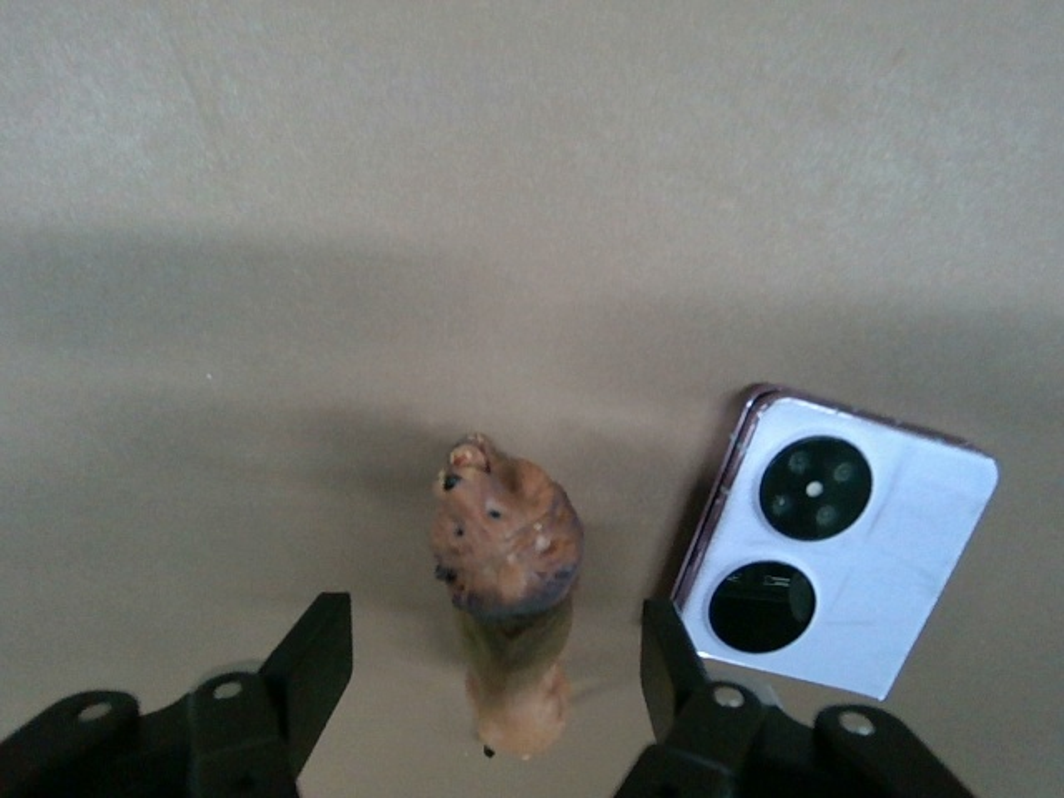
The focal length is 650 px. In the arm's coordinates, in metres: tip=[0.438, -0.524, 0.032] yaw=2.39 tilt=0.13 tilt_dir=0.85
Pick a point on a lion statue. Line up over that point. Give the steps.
Lion statue: pixel (504, 592)
Where the gripper would land: (496, 649)
Gap right in the picture: about 0.004 m
Gap up in the picture: about 0.030 m
Picture right, in the arm's axes = (cos(yaw), sin(yaw)) = (cos(2.39), sin(2.39)) = (-0.731, 0.683)
Picture up, in the arm's axes = (-sin(yaw), cos(yaw)) = (-0.683, -0.731)
Move = gap right * picture right + gap up * picture up = 0.004 * (-0.731, 0.683) + 0.030 * (-0.683, -0.731) = (-0.023, -0.019) m
New position = tip + move = (0.438, -0.524) + (-0.023, -0.019) = (0.415, -0.543) m
Distance to move = sqrt((-0.023)^2 + (-0.019)^2) = 0.030 m
Lined up before the move (within 0.02 m)? 0.030 >= 0.02, so no
